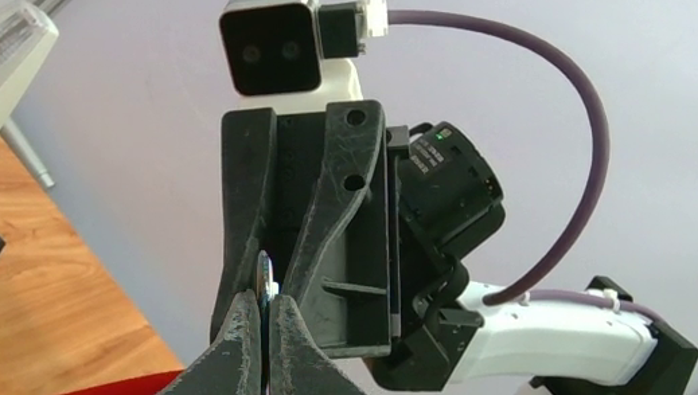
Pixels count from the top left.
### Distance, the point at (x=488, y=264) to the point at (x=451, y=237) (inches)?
20.0 inches

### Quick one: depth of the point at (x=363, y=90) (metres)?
0.827 metres

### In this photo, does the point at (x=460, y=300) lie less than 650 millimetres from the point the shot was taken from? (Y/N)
Y

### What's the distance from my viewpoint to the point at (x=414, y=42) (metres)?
0.828 metres

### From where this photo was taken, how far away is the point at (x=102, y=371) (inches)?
22.7 inches

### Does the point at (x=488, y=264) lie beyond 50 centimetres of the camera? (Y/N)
Y

